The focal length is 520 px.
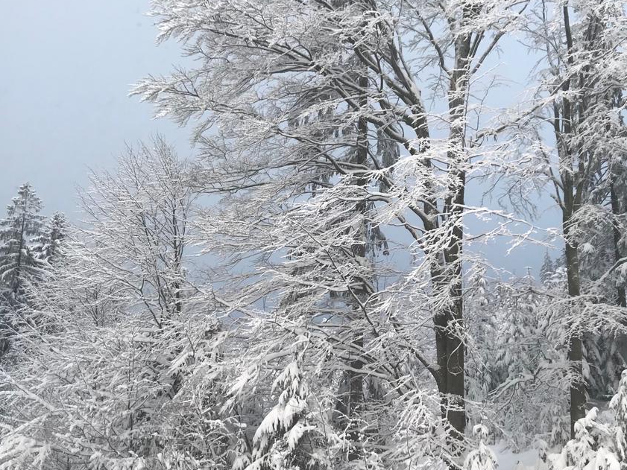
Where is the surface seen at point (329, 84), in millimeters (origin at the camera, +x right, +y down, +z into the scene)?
(256, -2360, 8165)

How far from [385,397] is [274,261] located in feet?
8.70

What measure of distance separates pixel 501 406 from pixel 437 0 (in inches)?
245

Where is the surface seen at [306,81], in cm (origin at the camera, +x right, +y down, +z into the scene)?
(-10, -252, 858)

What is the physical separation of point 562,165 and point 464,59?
265 centimetres

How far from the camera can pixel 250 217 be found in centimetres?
785

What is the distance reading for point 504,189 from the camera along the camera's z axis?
9637 millimetres

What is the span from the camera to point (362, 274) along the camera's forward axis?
739cm

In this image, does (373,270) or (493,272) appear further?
(373,270)

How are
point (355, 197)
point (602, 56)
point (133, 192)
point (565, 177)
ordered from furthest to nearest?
point (133, 192) > point (565, 177) > point (602, 56) > point (355, 197)

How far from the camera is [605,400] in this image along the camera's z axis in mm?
18568

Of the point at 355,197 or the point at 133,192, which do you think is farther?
the point at 133,192

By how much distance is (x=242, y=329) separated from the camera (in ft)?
23.0

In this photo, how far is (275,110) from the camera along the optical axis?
8937mm

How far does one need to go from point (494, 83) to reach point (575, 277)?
4801 mm

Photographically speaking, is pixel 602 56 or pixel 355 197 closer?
pixel 355 197

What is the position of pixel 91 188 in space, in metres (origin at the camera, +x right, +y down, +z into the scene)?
(-5.48, -1.18, 13.60)

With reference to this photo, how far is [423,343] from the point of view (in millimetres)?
8163

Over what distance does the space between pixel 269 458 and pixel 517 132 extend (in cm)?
557

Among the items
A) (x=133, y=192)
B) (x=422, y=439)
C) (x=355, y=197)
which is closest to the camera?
(x=422, y=439)

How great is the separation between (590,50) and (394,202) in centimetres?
546

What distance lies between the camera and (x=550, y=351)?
11481 millimetres

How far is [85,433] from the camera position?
9.49 meters
